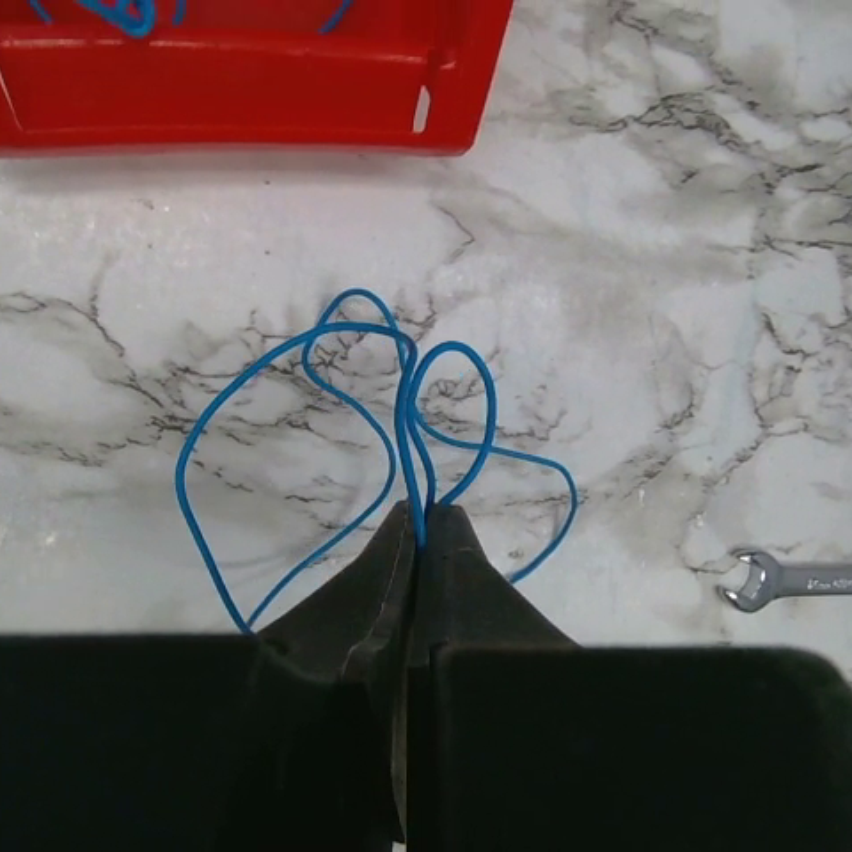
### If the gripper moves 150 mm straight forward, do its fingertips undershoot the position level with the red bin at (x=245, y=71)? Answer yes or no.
No.

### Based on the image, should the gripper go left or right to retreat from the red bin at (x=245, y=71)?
Right.

